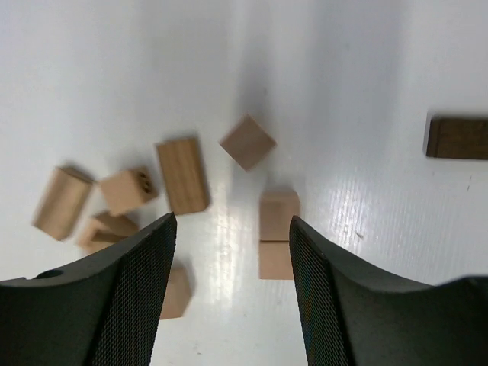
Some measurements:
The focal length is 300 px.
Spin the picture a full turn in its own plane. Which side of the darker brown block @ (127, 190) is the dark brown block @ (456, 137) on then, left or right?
right
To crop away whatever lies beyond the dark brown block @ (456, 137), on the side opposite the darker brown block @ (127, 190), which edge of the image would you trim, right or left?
right
